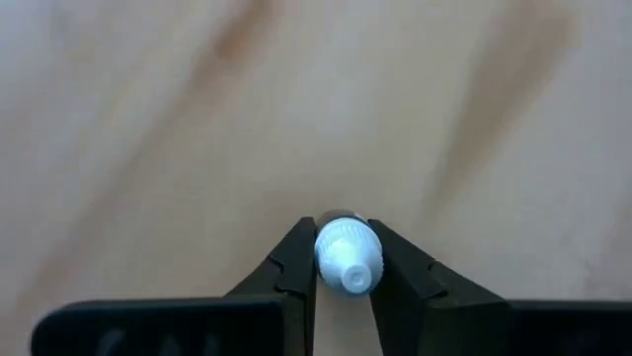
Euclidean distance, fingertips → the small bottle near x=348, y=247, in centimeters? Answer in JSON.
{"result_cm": 3.1}
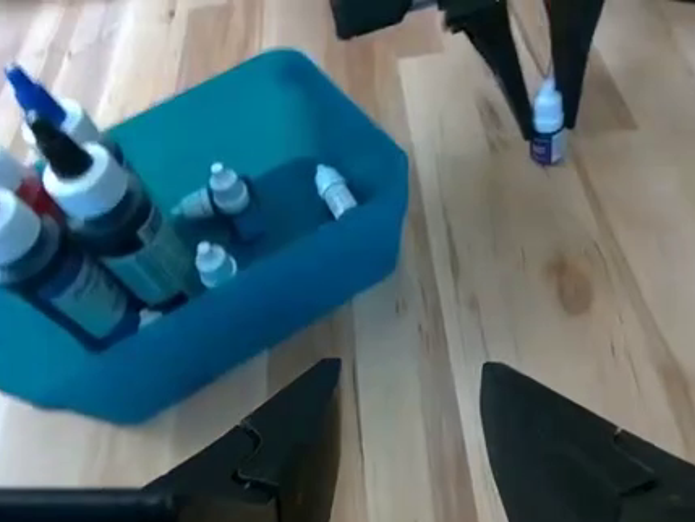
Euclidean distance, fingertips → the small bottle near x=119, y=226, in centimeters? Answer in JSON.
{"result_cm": 16.7}
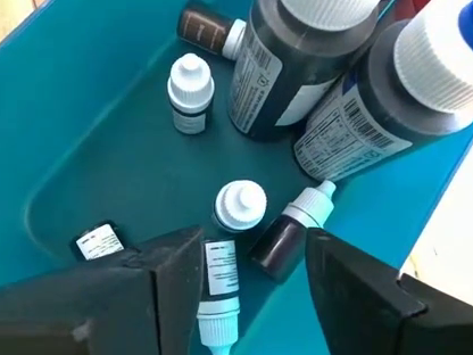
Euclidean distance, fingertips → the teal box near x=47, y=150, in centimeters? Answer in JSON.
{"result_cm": 9.7}
